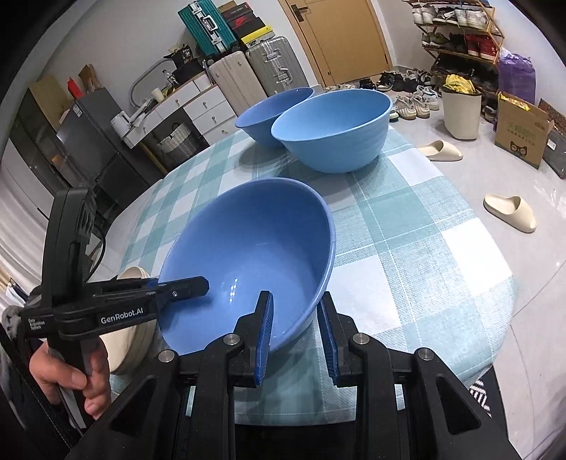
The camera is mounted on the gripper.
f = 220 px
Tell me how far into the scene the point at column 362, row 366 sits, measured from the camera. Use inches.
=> 2.6 inches
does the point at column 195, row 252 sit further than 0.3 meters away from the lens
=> no
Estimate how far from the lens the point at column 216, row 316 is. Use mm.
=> 187 millimeters
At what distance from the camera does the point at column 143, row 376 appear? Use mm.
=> 52 millimeters
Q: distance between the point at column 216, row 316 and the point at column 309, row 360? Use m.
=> 0.094 meters
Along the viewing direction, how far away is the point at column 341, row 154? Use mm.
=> 227 millimeters
